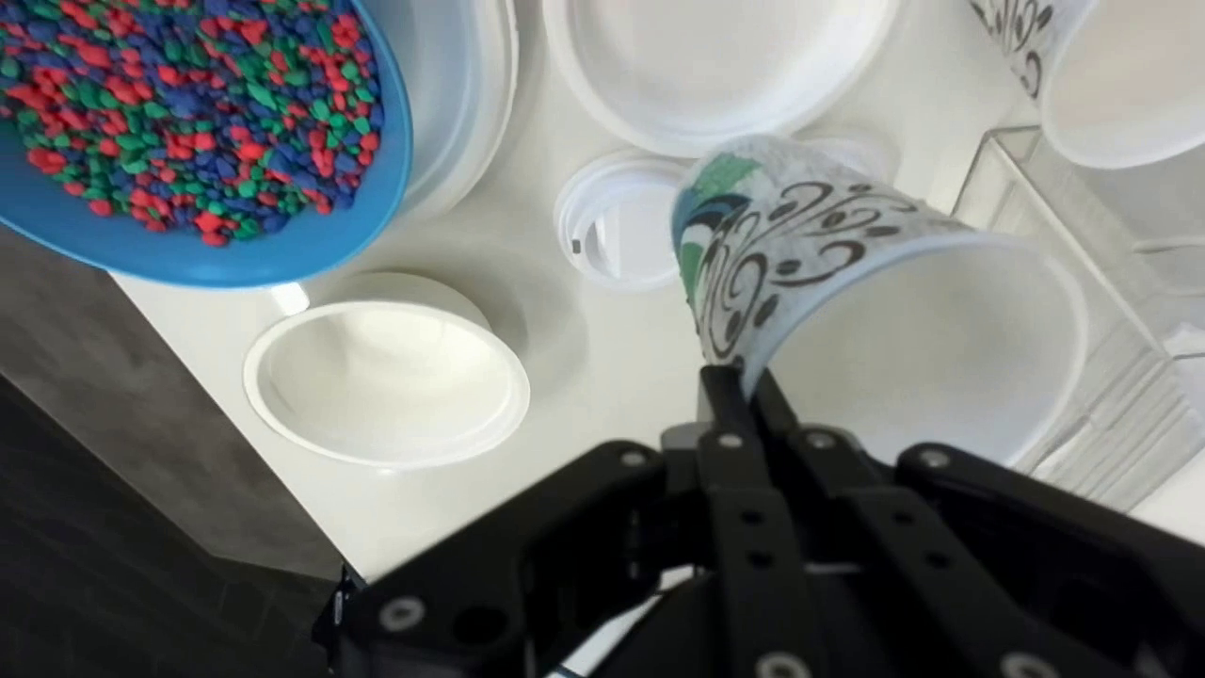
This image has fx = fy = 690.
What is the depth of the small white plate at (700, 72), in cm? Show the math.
True size ≈ 13.5 cm
Edge pixels: (567, 78), (856, 78)
Apparent size = 856 - 567 = 289 px
Distance = focal length * true size / apparent size = 690 * 13.5 / 289 = 32.2 cm
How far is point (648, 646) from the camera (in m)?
0.08
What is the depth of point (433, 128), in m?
0.32
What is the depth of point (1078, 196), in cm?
32.5
